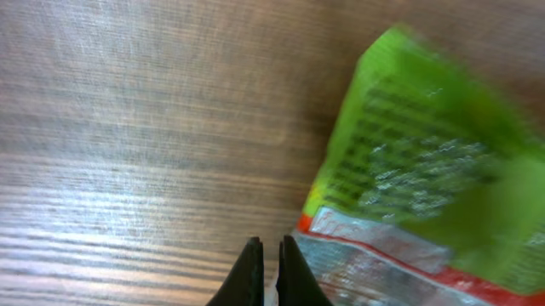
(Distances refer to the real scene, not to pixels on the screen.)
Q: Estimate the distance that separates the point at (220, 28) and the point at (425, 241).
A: 0.103 m
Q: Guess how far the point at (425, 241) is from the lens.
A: 0.096 m
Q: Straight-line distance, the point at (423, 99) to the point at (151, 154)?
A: 0.095 m
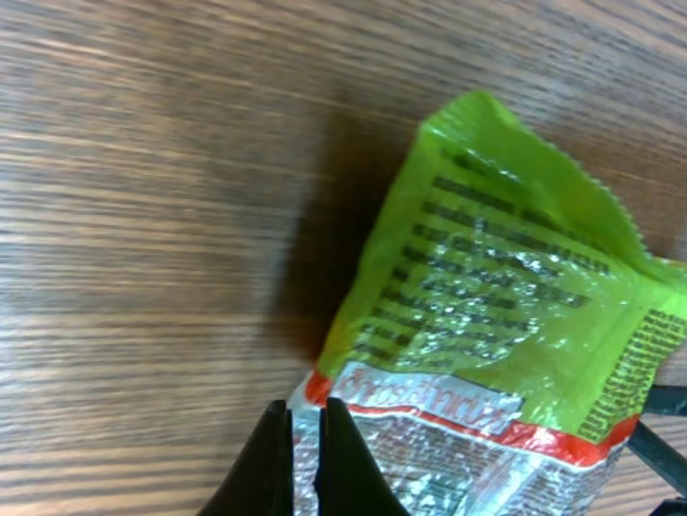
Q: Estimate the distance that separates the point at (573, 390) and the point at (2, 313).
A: 0.130 m
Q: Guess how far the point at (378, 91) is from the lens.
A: 0.098 m
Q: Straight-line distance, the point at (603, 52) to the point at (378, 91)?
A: 0.063 m
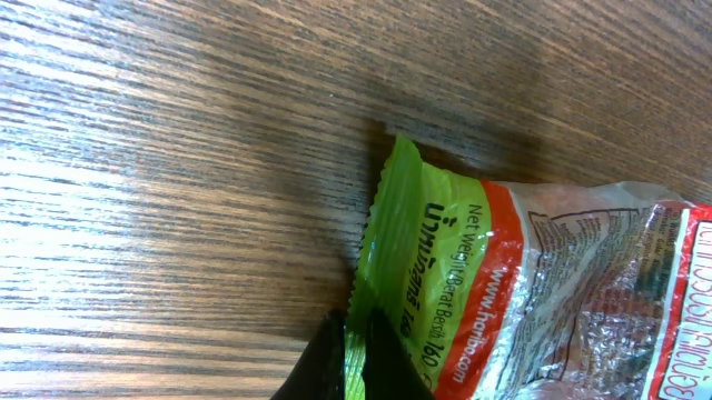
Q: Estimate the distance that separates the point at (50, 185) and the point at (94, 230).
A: 0.011 m
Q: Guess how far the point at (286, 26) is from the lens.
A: 0.064 m
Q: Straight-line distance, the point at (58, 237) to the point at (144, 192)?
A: 0.018 m
